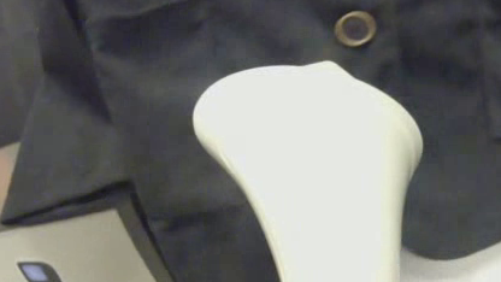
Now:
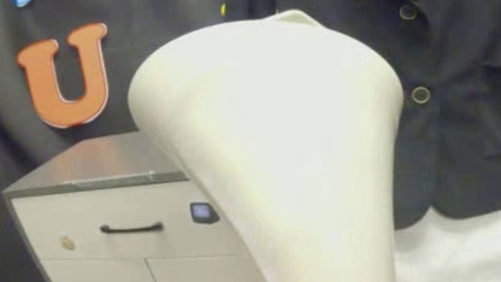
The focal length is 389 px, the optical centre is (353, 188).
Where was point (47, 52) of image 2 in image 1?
out of view
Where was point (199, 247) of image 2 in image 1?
out of view
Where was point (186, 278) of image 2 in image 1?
out of view
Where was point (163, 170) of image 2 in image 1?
out of view
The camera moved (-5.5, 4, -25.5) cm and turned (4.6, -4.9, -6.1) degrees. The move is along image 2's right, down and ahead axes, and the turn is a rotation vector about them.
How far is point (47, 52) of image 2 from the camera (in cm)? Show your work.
Same point in image 1: out of view, so can't triangulate
Estimated depth ≈ 71.1 cm
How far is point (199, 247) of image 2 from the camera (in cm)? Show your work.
Same point in image 1: out of view, so can't triangulate
Estimated depth ≈ 54.7 cm
